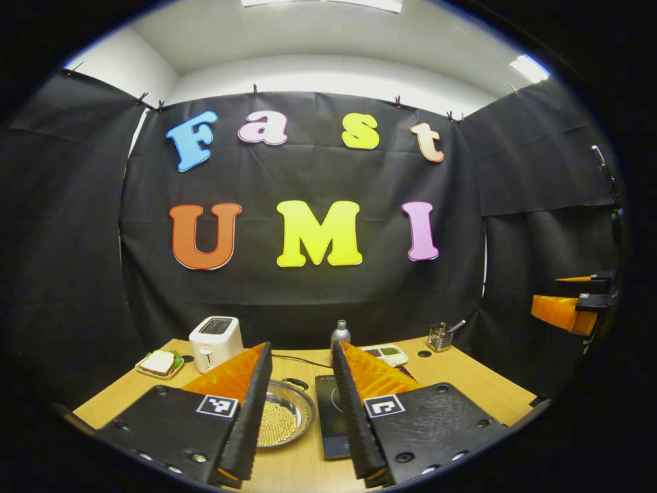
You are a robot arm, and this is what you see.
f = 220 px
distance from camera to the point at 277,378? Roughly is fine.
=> Approx. 51cm
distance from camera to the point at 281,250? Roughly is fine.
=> Approx. 81cm
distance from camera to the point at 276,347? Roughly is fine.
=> Approx. 78cm
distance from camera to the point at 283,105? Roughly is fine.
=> Approx. 84cm
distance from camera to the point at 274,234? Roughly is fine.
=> Approx. 81cm
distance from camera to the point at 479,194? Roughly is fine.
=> Approx. 101cm
